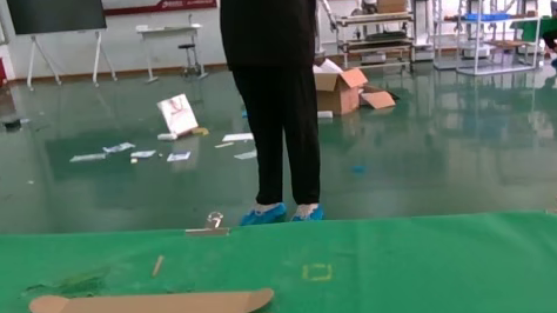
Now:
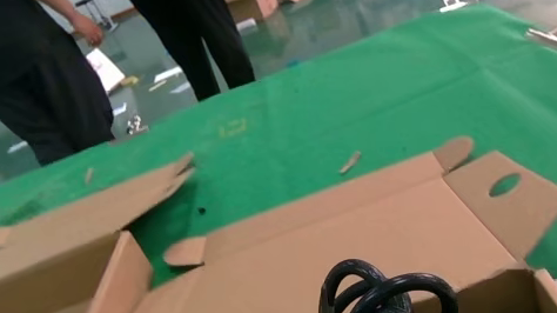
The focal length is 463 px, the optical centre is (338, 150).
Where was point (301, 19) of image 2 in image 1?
[374, 124]
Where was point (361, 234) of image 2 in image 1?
out of view
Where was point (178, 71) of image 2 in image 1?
[247, 138]
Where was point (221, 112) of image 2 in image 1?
[307, 245]
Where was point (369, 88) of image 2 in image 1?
[473, 286]
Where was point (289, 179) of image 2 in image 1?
out of view
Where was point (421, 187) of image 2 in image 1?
out of view
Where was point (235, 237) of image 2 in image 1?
out of view
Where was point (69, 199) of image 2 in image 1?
[133, 289]
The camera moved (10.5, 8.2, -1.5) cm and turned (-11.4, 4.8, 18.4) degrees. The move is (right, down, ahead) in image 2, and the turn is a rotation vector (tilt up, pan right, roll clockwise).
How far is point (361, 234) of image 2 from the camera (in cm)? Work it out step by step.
Same point in image 1: out of view, so can't triangulate
Depth ≈ 35.4 cm
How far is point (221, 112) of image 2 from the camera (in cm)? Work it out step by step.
Same point in image 1: (307, 245)
Lens distortion: small
With the camera's turn undone = (307, 245) rotated by (11.4, -4.8, -18.4) degrees = (286, 164)
Shift in x = 286 - 221 = 65 px
Pixels from centre = 286 - 338 = -52 px
Depth = (focal length * move right - pixels from centre * move ahead) / shift = (463 * 10.5 - (-52) * (-1.5)) / 65 = (4861.5 - 78) / 65 = 4783.5 / 65 = 73.6 cm
